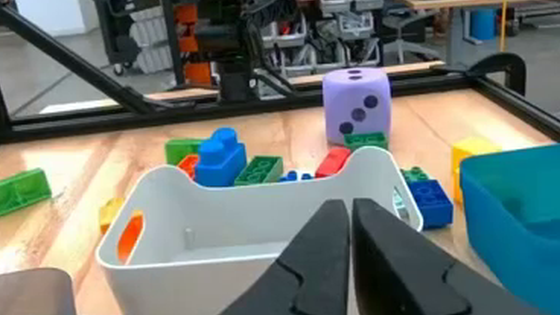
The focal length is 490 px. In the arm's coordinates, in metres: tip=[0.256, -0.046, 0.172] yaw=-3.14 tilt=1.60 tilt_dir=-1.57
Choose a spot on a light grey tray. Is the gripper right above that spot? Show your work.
Light grey tray: at (235, 236)
Where the gripper would land: below the picture
Error right in the picture ~ -0.078 m
Error up in the picture ~ 0.267 m
Picture right, in the arm's axes = (cos(yaw), sin(yaw)) = (cos(-3.14), sin(-3.14)) = (-1.000, -0.002)
Picture up, in the arm's axes = (-sin(yaw), cos(yaw)) = (0.002, -1.000)
Move = error right * picture right + error up * picture up = -0.078 * (-1.000, -0.002) + 0.267 * (0.002, -1.000) = (0.079, -0.267) m
Goal = tip + move = (0.256, -0.046) + (0.079, -0.267) = (0.335, -0.313) m
Distance to move = sqrt(0.079**2 + (-0.267)**2) = 0.278 m
Lined up (within 0.02 m)? 0.278 >= 0.02, so no
